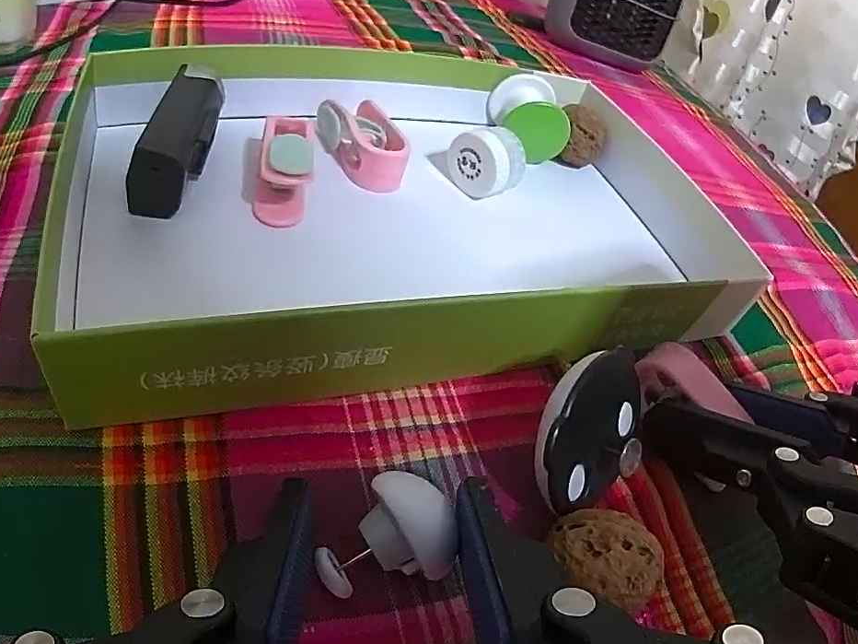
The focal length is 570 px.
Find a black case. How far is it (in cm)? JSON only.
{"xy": [174, 153], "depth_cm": 15.9}
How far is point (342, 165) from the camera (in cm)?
21.0
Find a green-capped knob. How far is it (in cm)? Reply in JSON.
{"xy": [535, 129], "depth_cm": 23.2}
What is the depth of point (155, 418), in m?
0.128
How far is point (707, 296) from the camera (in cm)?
17.2
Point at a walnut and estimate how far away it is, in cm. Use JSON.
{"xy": [585, 136], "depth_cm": 24.3}
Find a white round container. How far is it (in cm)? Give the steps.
Pixel: (481, 164)
Opposite edges: (473, 128), (496, 196)
Size in the image = √((496 - 473)² + (196 - 128)²) = 72 px
Actual size ≈ 2.8 cm
Distance = focal length × actual size / size in the image = 570 × 2.8 / 72 = 22.2 cm
